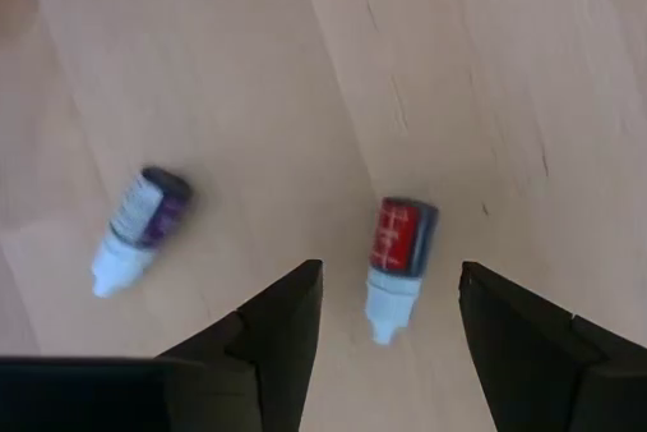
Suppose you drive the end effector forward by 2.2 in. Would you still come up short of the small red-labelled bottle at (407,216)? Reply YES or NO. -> NO
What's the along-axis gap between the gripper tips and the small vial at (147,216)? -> 3.3 cm
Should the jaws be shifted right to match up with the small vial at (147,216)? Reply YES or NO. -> NO
